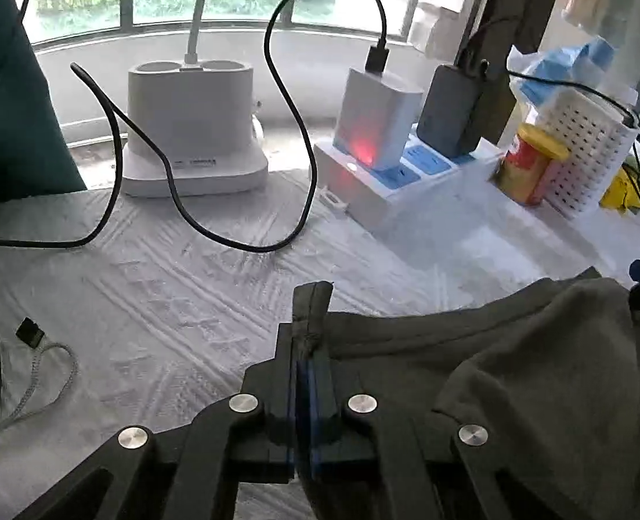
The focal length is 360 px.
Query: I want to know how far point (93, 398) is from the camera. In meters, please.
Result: about 0.112m
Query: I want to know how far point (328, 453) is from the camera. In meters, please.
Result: about 0.069m
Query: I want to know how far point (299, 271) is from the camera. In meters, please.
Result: about 0.185m
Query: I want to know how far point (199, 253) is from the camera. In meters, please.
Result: about 0.177m
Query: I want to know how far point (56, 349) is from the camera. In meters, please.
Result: about 0.120m
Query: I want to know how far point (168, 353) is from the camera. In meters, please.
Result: about 0.137m
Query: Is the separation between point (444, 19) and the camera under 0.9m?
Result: no
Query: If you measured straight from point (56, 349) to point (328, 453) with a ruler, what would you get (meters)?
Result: about 0.125m
